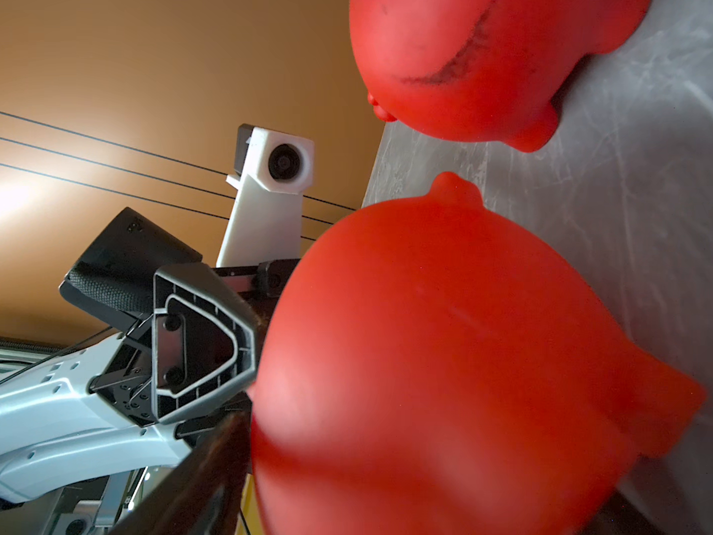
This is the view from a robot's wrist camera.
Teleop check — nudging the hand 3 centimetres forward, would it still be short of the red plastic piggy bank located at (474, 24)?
Yes
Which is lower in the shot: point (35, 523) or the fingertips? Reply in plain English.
In the shot, point (35, 523) appears lower than the fingertips.
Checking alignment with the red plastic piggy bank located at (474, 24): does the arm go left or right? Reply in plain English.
The lateral correction needed for the red plastic piggy bank located at (474, 24) is to the right.
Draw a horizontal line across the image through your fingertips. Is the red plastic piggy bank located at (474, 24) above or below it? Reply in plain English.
The red plastic piggy bank located at (474, 24) appears above the fingertips in the image.
